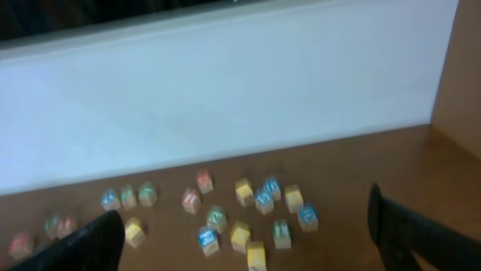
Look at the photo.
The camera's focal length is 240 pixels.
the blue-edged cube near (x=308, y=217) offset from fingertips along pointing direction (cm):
29
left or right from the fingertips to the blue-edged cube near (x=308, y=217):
right
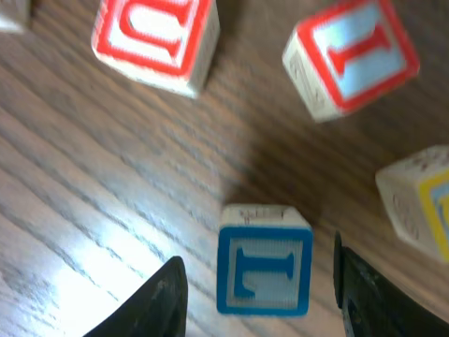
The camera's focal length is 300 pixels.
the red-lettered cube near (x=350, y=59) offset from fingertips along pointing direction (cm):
3
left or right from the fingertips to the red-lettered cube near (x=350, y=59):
right
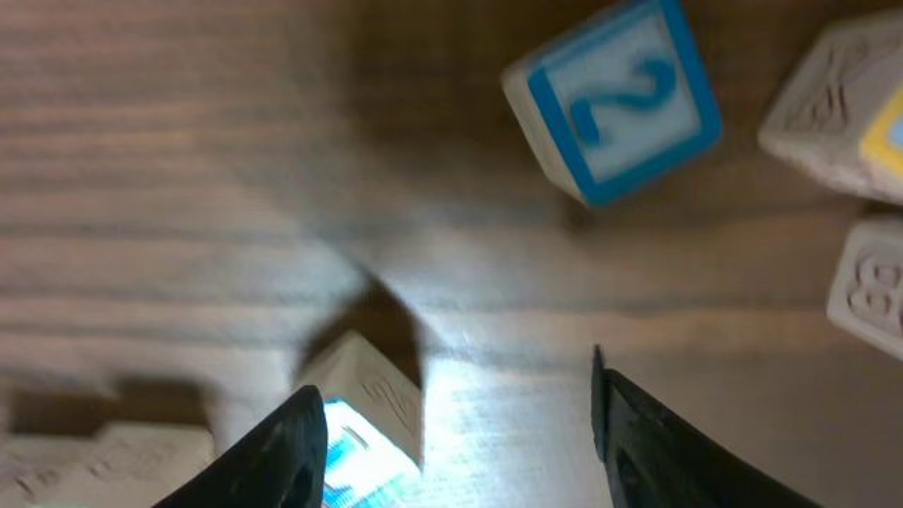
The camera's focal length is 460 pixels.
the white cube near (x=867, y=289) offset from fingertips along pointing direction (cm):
3
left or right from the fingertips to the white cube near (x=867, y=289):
right
